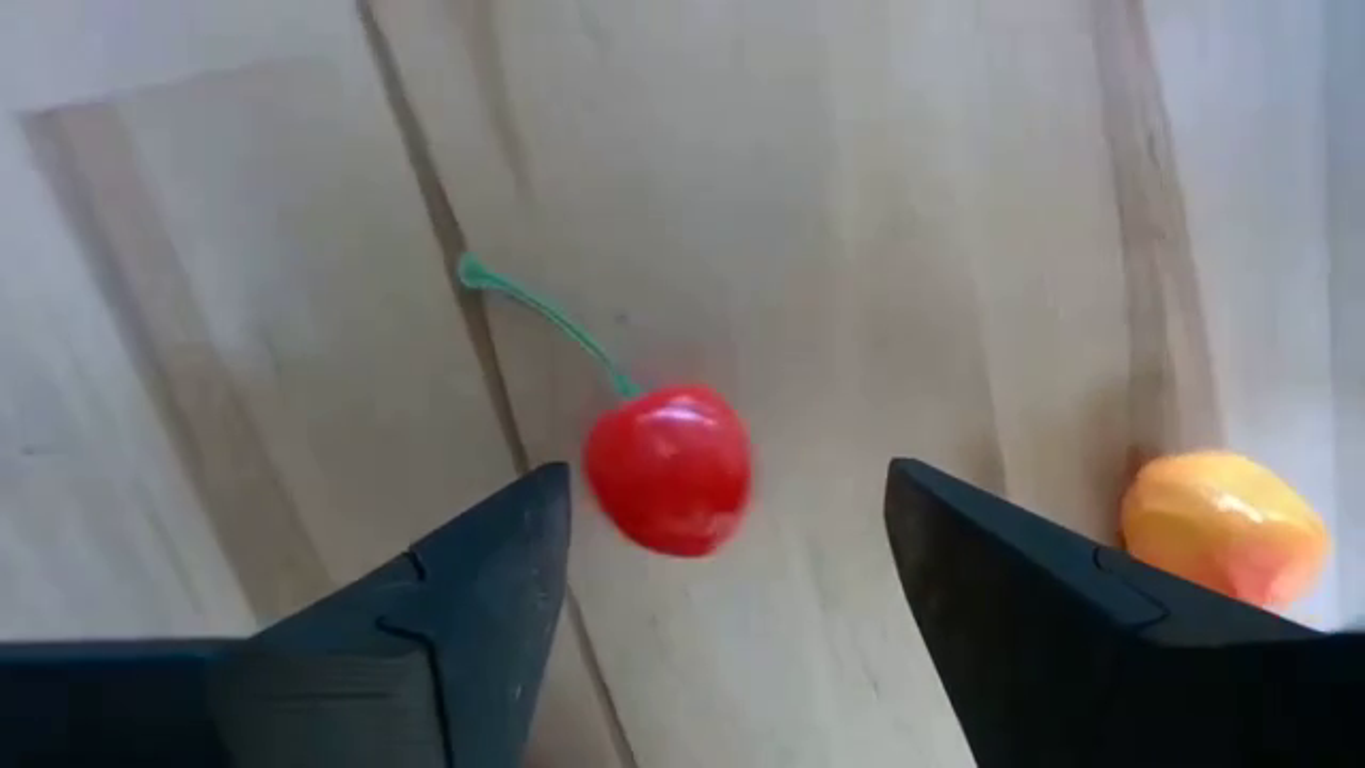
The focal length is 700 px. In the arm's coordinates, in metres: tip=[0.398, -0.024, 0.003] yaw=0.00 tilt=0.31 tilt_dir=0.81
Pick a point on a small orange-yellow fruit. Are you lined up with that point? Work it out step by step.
Small orange-yellow fruit: pixel (1223, 523)
Going straight down, the gripper lands at: (744, 499)
Gap right in the image ≈ 0.090 m
Gap up in the image ≈ -0.008 m
Image right, in the arm's axes = (cos(yaw), sin(yaw)) = (cos(0.00), sin(0.00)) = (1.000, 0.000)
Image up, in the arm's axes = (-sin(yaw), cos(yaw)) = (0.000, 1.000)
Move = gap right × image right + gap up × image up = 0.090 × (1.000, 0.000) + (-0.008) × (0.000, 1.000) = (0.090, -0.008) m
Target = tip + move = (0.398, -0.024) + (0.090, -0.008) = (0.488, -0.032) m
Length of the move = √(0.090² + (-0.008)²) = 0.090 m
Lined up (within 0.02 m)? 0.090 ≥ 0.02, so no
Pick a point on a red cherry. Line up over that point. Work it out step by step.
Red cherry: pixel (666, 470)
Going straight down, the gripper lands at: (744, 499)
Gap right in the image ≈ -0.013 m
Gap up in the image ≈ 0.006 m
Image right, in the arm's axes = (cos(yaw), sin(yaw)) = (cos(0.00), sin(0.00)) = (1.000, 0.000)
Image up, in the arm's axes = (-sin(yaw), cos(yaw)) = (0.000, 1.000)
Move = gap right × image right + gap up × image up = -0.013 × (1.000, 0.000) + 0.006 × (0.000, 1.000) = (-0.013, 0.006) m
Target = tip + move = (0.398, -0.024) + (-0.013, 0.006) = (0.385, -0.018) m
Length of the move = √((-0.013)² + 0.006²) = 0.014 m
Already lined up (within 0.02 m)? 0.014 < 0.02, so yes
